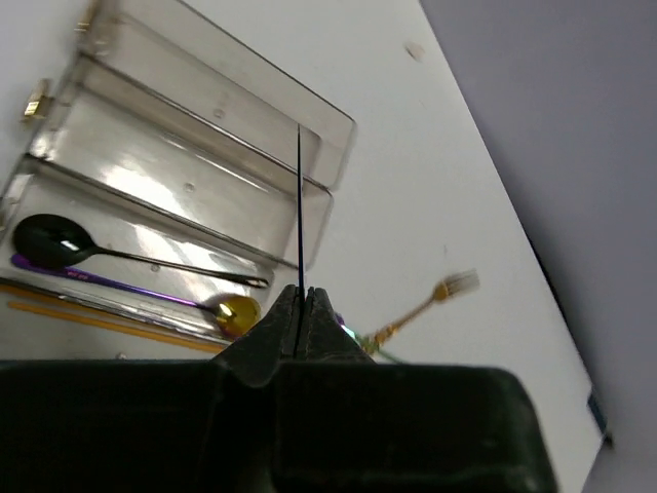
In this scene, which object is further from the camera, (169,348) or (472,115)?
(472,115)

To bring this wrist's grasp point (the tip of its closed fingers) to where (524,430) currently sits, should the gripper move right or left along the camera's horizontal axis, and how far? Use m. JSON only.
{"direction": "right", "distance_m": 0.021}

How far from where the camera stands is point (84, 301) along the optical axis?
1.053ft

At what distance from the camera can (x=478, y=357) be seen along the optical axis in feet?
1.940

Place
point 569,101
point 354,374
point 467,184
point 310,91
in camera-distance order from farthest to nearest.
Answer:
point 467,184 > point 569,101 > point 310,91 > point 354,374

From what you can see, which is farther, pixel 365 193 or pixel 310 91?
pixel 365 193

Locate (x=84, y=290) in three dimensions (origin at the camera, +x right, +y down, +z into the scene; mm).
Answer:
(-190, 32, 321)

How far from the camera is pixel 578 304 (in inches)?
26.92

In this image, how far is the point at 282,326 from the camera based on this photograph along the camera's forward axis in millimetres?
102

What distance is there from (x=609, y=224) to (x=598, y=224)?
1.3cm

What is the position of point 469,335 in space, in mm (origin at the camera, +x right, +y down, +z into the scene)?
(215, 123, 582)

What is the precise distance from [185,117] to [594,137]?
488mm

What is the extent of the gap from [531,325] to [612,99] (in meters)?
0.363

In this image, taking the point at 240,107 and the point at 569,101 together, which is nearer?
the point at 240,107

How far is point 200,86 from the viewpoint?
0.374 meters

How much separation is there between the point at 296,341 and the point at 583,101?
0.546 meters

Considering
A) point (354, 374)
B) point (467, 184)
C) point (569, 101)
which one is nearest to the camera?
point (354, 374)

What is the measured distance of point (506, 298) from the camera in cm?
63.0

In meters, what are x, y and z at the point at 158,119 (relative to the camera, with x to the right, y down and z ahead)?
(-0.143, -0.115, 0.353)

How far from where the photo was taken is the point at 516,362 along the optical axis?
643 millimetres

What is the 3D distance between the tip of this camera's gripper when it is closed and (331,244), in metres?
0.305

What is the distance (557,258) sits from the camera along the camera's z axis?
65.3 cm

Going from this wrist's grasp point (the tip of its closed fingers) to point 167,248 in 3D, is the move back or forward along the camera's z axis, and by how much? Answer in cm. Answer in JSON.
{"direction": "forward", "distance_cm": 20.8}

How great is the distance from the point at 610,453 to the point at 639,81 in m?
0.775

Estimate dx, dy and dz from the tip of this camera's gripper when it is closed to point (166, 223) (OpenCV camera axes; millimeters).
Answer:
(-131, -41, 207)

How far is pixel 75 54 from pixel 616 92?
1.814 feet

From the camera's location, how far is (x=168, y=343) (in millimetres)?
357
